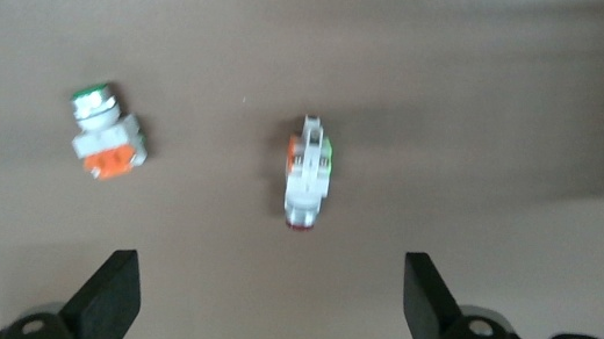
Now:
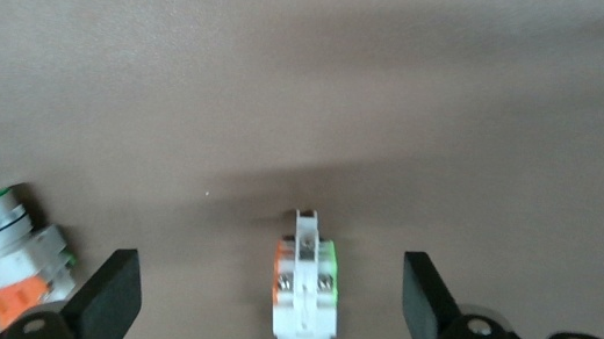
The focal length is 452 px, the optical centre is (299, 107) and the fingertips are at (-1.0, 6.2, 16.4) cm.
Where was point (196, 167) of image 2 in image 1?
[237, 81]
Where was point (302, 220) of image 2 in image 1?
[309, 121]
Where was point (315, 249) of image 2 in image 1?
[320, 139]
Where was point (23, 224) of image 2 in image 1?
[117, 109]
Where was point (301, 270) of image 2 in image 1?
[310, 151]
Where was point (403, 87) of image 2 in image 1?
[386, 38]
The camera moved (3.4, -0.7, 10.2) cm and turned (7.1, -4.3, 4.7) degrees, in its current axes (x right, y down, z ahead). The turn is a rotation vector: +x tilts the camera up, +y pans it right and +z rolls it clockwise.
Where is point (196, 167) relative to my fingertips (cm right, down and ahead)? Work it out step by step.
In image 1: (237, 81)
Lens distortion: small
Corrected for the turn = (237, 81) rotated by (-7.1, 4.3, -4.7) degrees = (272, 141)
Disparity in x = 272 - 196 = 76 px
Pixels from centre = 272 - 299 = -27 px
Depth = (focal length · move right - pixels from centre · move ahead) / disparity = (452 · 3.4 - (-27) · 10.2) / 76 = (1536.8 - (-275.4)) / 76 = 1812.2 / 76 = 23.8 cm
Right of the camera = (x - centre x) · depth / focal length = (196 - 299) · 23.8 / 452 = -5.4 cm
Down from the camera = (y - centre y) · depth / focal length = (167 - 107) · 23.8 / 452 = 3.2 cm
From the fingertips = (right, down, depth) - fingertips = (-5.4, 3.2, 23.8) - (-1.0, 6.2, 16.4) = (-4.4, -3.0, 7.4) cm
Between the fingers? no
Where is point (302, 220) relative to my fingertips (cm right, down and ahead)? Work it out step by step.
In image 1: (309, 121)
Lens distortion: small
Corrected for the turn = (309, 121) rotated by (-7.1, 4.3, -4.7) degrees = (347, 175)
Disparity in x = 347 - 302 = 45 px
Pixels from centre = 347 - 299 = 48 px
Depth = (focal length · move right - pixels from centre · move ahead) / disparity = (452 · 3.4 - 48 · 10.2) / 45 = (1536.8 - 489.6) / 45 = 1047.2 / 45 = 23.3 cm
Right of the camera = (x - centre x) · depth / focal length = (302 - 299) · 23.3 / 452 = 0.2 cm
Down from the camera = (y - centre y) · depth / focal length = (220 - 107) · 23.3 / 452 = 5.8 cm
From the fingertips = (right, down, depth) - fingertips = (0.2, 5.8, 23.3) - (-1.0, 6.2, 16.4) = (1.2, -0.4, 6.9) cm
Between the fingers? no
